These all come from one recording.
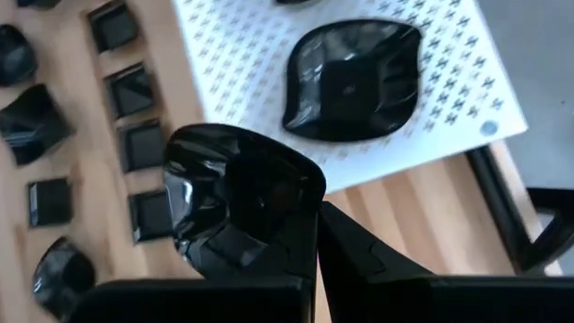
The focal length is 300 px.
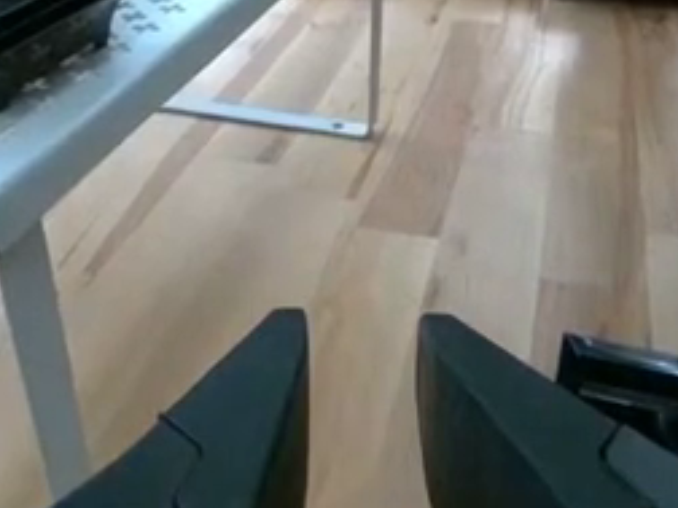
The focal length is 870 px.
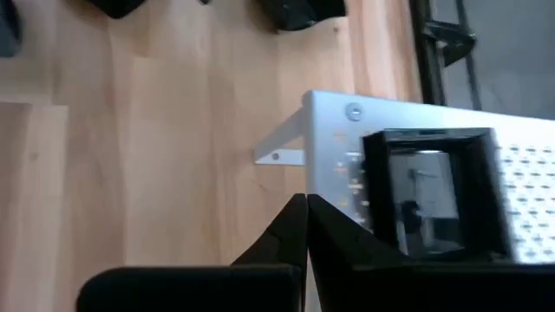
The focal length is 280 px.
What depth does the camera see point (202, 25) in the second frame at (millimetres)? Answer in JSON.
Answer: {"answer_mm": 233}
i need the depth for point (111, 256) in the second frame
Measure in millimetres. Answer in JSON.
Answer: {"answer_mm": 379}
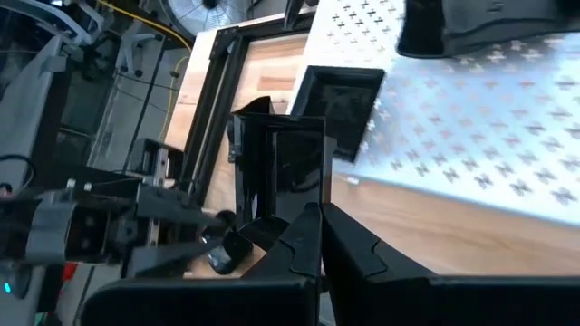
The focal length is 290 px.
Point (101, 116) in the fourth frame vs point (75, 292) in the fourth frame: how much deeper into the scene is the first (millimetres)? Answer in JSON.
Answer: {"answer_mm": 736}
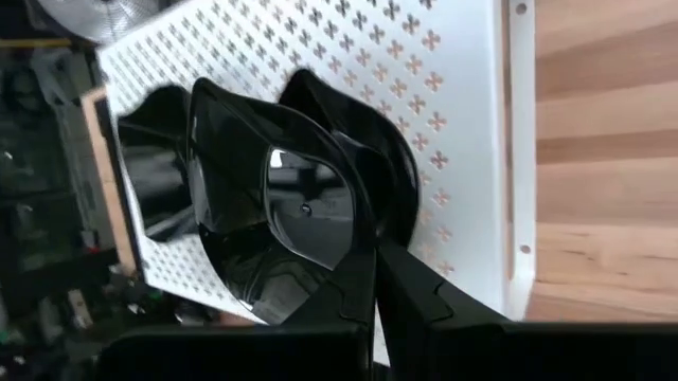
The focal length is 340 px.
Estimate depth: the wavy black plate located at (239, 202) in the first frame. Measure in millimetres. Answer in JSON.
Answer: {"answer_mm": 119}
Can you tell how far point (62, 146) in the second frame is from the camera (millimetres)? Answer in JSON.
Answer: {"answer_mm": 175}
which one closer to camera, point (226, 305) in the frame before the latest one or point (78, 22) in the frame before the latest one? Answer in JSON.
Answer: {"answer": "point (226, 305) in the frame before the latest one"}
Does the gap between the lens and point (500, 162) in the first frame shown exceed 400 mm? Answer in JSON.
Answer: {"answer": false}
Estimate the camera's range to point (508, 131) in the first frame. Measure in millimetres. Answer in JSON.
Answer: {"answer_mm": 204}
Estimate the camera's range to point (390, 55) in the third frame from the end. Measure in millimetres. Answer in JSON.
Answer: {"answer_mm": 342}
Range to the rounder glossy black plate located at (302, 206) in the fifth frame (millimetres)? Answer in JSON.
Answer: {"answer_mm": 123}
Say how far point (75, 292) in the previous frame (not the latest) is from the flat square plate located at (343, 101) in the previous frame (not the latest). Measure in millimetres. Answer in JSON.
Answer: {"answer_mm": 3308}
